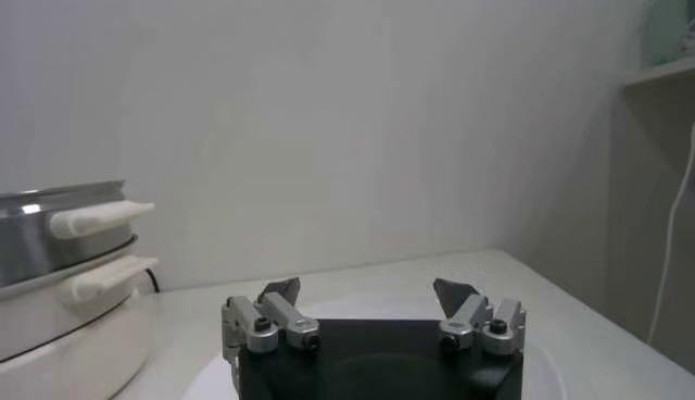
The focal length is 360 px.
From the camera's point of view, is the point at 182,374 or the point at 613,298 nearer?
the point at 182,374

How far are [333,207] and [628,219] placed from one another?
589 millimetres

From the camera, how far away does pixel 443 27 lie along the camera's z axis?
0.637 meters

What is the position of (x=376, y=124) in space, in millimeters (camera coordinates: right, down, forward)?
(46, -143, 661)

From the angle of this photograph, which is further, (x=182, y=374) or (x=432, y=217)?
(x=432, y=217)

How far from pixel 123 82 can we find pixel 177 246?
315mm

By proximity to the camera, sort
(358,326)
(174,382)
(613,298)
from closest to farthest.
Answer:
(358,326) < (174,382) < (613,298)

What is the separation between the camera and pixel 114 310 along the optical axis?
37.6 centimetres

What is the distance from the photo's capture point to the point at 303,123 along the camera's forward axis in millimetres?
656

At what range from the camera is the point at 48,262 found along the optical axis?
12.22 inches

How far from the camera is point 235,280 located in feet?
2.287

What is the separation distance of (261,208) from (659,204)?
787 mm

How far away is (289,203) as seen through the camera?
2.224 feet

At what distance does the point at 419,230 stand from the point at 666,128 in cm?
51.0

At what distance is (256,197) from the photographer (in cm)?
67.4

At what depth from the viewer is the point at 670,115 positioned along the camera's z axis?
2.213 ft

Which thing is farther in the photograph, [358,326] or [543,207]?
[543,207]

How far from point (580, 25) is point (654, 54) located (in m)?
0.140

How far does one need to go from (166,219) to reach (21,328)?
0.393m

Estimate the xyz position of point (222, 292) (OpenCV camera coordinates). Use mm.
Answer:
(-235, 165, 643)

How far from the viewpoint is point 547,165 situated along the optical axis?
0.684 metres

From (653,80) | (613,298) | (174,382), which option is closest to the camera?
(174,382)

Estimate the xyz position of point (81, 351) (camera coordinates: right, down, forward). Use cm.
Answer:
(-25.4, 14.1, 33.2)
